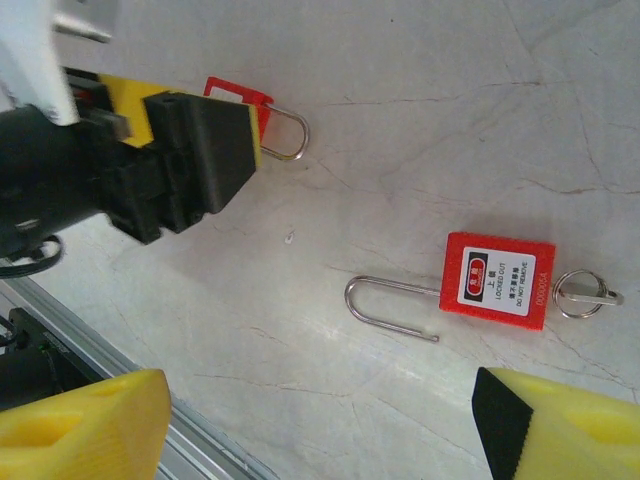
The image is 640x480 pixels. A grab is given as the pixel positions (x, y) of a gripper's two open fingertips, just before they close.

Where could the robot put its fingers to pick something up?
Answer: [[428, 264], [579, 287]]

